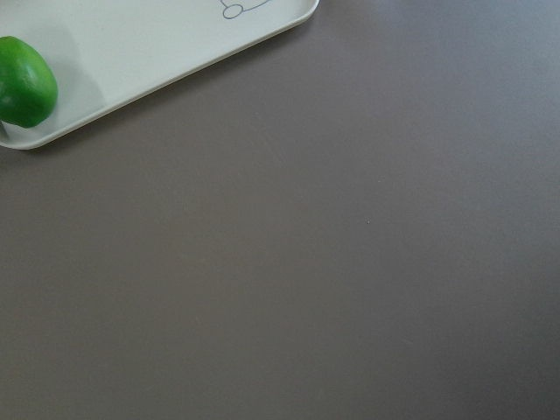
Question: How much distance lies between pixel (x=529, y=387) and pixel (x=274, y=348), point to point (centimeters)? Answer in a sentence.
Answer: It comes to 20.6 centimetres.

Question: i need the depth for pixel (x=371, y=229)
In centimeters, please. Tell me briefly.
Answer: Close to 33.7 centimetres.

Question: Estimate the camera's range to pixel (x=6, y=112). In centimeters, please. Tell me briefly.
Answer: About 29.8 centimetres.

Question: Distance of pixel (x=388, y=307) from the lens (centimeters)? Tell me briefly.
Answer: 32.6 centimetres, roughly.

